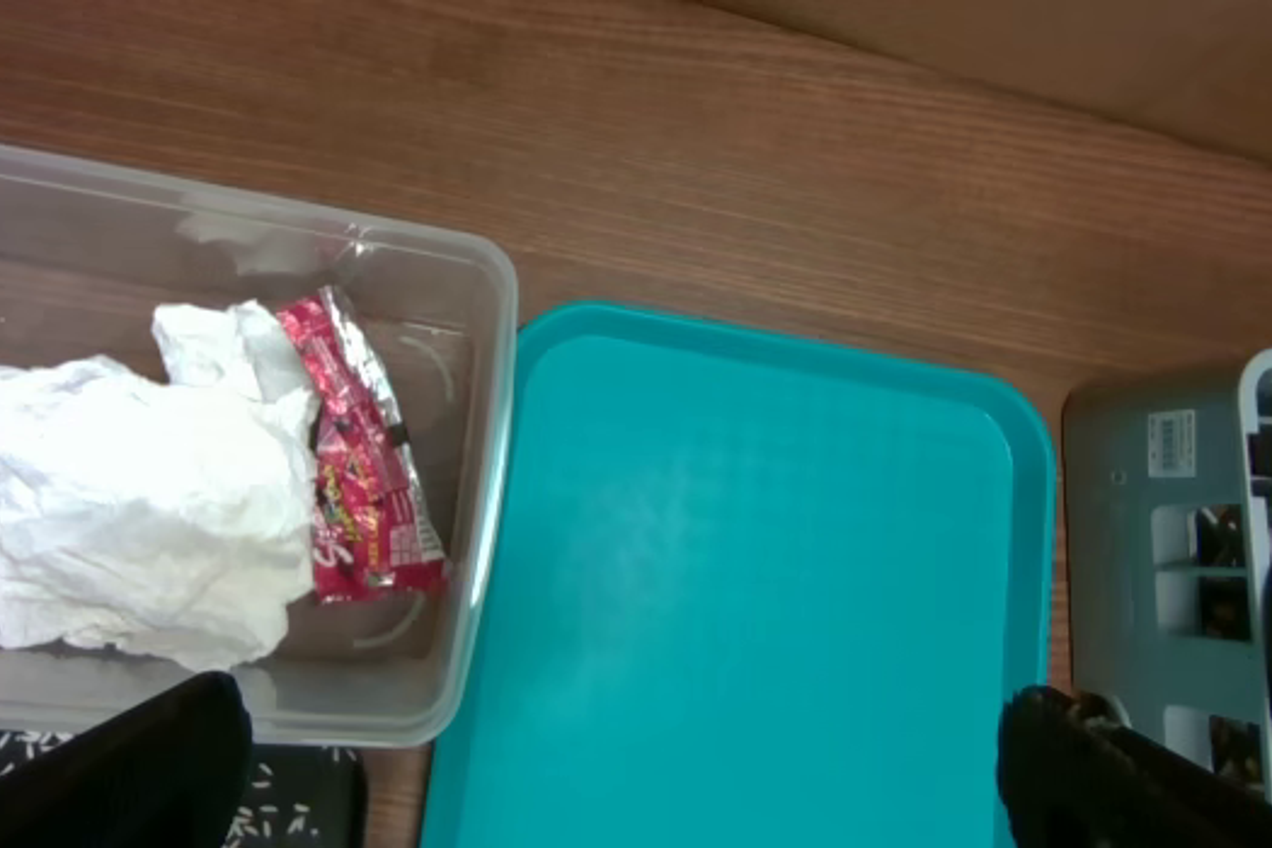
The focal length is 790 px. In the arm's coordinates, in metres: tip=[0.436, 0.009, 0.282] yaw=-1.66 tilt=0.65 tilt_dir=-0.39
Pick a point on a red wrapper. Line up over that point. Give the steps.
Red wrapper: pixel (379, 558)
Where the gripper would land: (490, 602)
Gap right in the image ≈ -0.050 m
Gap up in the image ≈ 0.020 m
Image right, in the arm's axes = (cos(yaw), sin(yaw)) = (cos(-1.66), sin(-1.66)) = (-0.089, -0.996)
Image up, in the arm's axes = (-sin(yaw), cos(yaw)) = (0.996, -0.089)
Move = gap right * image right + gap up * image up = -0.050 * (-0.089, -0.996) + 0.020 * (0.996, -0.089) = (0.024, 0.048) m
Target = tip + move = (0.436, 0.009) + (0.024, 0.048) = (0.460, 0.057) m
Distance to move = sqrt(0.024^2 + 0.048^2) = 0.054 m
Lined up before moving (within 0.02 m)? 0.054 >= 0.02, so no
